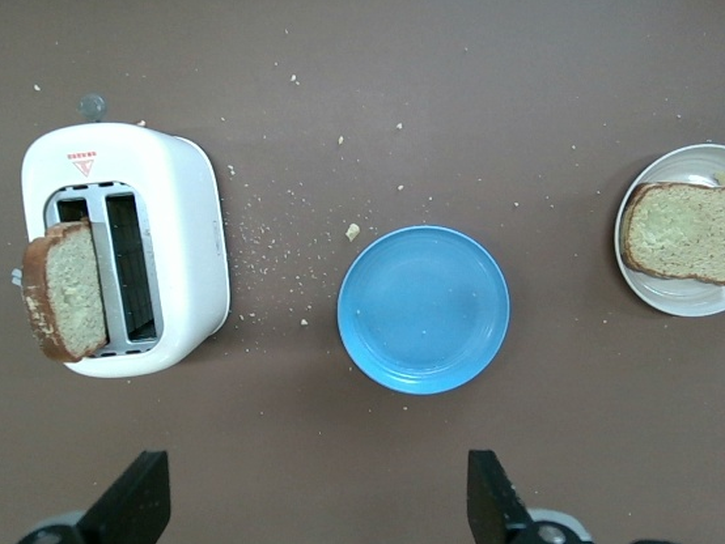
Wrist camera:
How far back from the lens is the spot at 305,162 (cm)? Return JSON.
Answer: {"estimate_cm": 57.9}
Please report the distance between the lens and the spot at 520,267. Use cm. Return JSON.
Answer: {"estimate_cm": 60.6}
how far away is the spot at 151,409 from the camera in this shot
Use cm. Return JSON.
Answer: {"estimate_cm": 61.3}
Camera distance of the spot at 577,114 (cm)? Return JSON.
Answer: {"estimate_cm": 58.3}
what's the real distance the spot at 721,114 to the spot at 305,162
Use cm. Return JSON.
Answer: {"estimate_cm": 48.4}
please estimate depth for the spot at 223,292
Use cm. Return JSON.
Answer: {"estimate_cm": 55.4}
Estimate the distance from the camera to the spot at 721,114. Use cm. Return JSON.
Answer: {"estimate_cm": 58.9}
